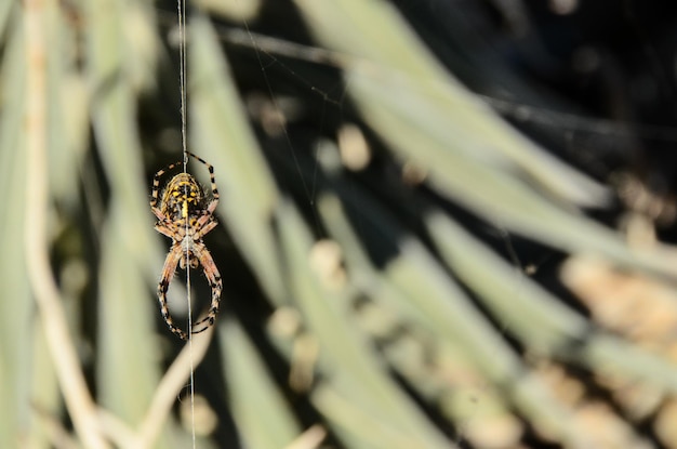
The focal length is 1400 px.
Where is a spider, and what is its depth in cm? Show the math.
Position in the image: (187, 235)
Opposite edges: (181, 161), (194, 332)
Size in the image = √((194 − 181)² + (332 − 161)²) = 171 px
Physical size ≈ 3.5 cm
Distance from the camera = focal length × physical size ÷ size in the image = 1400 × 3.5 ÷ 171 = 28.7 cm
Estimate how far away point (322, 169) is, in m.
0.30
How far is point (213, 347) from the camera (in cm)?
27.2
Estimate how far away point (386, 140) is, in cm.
30.9
